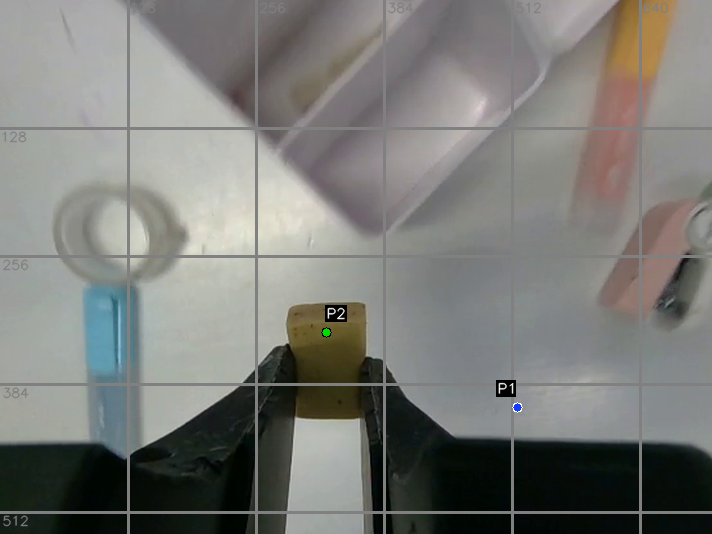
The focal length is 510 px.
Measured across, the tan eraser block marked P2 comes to 0.7 inches.
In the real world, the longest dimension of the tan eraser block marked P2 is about 1.4 inches.
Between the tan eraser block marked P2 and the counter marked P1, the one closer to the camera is the tan eraser block.
